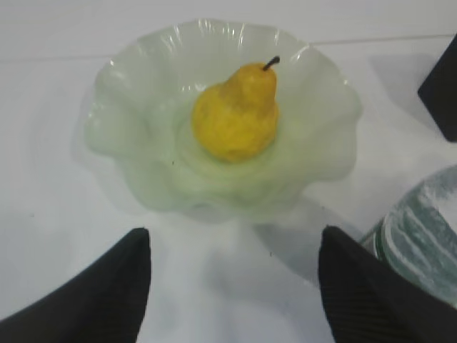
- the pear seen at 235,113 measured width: 6.9 cm.
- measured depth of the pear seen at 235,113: 26.2 cm.
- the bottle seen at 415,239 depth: 16.9 cm.
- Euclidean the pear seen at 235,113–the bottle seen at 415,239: 14.4 cm.
